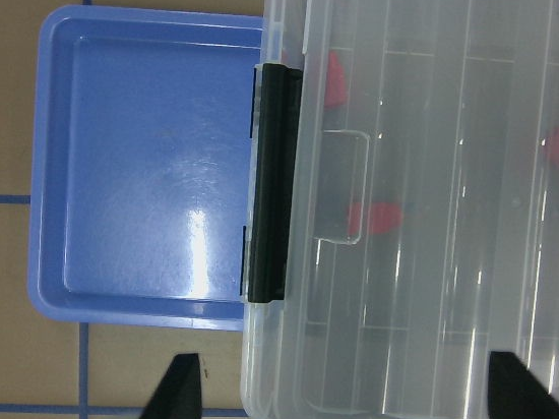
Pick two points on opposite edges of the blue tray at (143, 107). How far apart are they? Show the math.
Actual size ≈ 33.1 cm
Opposite edges: (131, 322), (152, 10)
Size in the image = √((152 - 131)² + (322 - 10)²) = 313 px
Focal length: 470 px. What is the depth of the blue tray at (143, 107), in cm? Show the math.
Depth = focal length × actual size / size in the image = 470 × 33.1 / 313 = 49.7 cm
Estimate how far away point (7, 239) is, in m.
0.520
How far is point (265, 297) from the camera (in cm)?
34.8
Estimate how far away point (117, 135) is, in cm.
51.8
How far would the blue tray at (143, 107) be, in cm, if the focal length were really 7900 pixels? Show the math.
Depth = focal length × actual size / size in the image = 7900 × 33.1 / 313 = 835.4 cm
